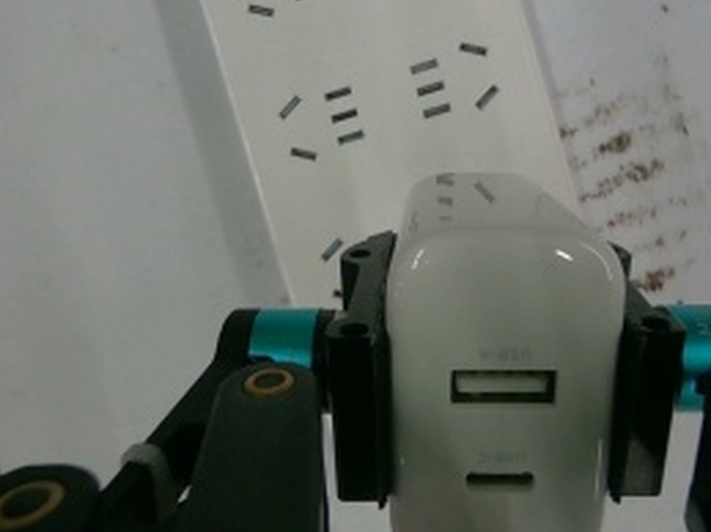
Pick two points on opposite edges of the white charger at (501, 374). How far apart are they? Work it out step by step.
Physical size: about 2.9 cm
Endpoints: (393, 374), (613, 374)
Size in the image = 613 - 393 = 220 px
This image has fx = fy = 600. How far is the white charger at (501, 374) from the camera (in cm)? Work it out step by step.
Depth = focal length * physical size / size in the image = 600 * 2.9 / 220 = 7.9 cm
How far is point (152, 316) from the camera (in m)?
0.205
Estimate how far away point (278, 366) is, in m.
0.075
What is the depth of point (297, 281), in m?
0.171
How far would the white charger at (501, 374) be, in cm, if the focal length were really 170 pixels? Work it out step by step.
Depth = focal length * physical size / size in the image = 170 * 2.9 / 220 = 2.2 cm
